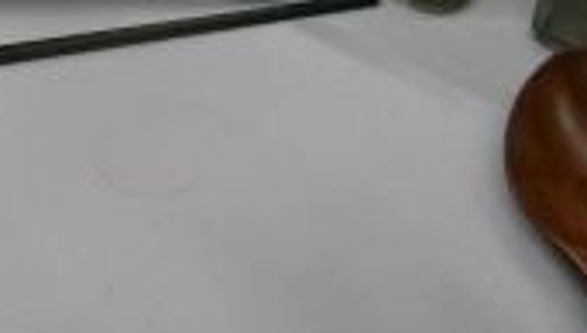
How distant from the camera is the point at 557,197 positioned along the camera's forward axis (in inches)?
7.33

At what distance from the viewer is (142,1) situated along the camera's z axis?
0.270 metres

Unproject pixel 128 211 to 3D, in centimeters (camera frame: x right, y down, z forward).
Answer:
(-4.5, 1.2, 19.8)

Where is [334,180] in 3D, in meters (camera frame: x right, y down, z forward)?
(0.010, 0.004, 0.204)

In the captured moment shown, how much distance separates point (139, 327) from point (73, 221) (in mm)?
40

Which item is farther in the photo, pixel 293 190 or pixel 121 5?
pixel 121 5

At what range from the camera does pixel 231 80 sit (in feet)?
0.772

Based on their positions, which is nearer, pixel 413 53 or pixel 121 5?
pixel 413 53

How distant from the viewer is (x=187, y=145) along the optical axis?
215mm

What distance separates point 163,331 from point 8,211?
0.062 meters

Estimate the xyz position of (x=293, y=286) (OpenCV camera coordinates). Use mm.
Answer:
(-1, 29, 180)

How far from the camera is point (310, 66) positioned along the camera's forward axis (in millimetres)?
238

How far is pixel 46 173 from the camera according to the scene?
0.688 feet

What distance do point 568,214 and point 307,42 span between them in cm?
10.0

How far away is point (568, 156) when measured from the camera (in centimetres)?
19.0

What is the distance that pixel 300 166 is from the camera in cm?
20.8

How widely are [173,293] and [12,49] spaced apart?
12.1cm

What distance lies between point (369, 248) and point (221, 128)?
2.36 inches

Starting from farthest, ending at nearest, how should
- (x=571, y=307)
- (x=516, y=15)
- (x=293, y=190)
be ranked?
(x=516, y=15), (x=293, y=190), (x=571, y=307)

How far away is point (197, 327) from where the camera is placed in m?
0.172

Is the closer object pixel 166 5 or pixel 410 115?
pixel 410 115

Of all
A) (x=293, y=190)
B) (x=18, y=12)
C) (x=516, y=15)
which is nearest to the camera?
(x=293, y=190)

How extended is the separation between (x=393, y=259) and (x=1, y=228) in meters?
0.104
